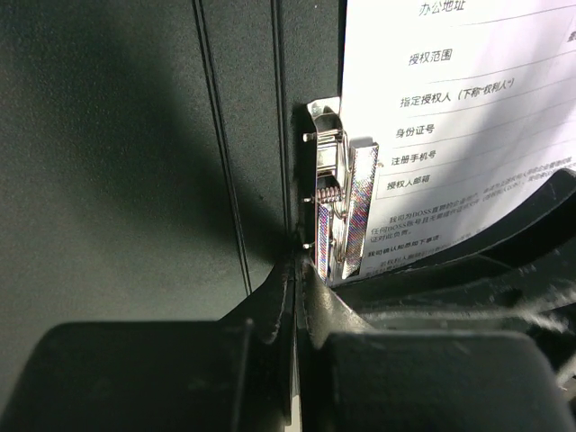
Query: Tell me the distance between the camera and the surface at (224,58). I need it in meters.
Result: 0.091 m
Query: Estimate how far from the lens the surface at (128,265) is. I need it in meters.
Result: 0.120 m
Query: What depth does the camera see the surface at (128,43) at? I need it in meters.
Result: 0.081 m
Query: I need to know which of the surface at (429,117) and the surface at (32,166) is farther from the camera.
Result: The surface at (429,117)
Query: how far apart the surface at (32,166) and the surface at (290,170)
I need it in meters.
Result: 0.073 m
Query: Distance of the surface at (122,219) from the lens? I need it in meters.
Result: 0.108 m
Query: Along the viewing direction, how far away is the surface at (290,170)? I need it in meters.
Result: 0.120 m
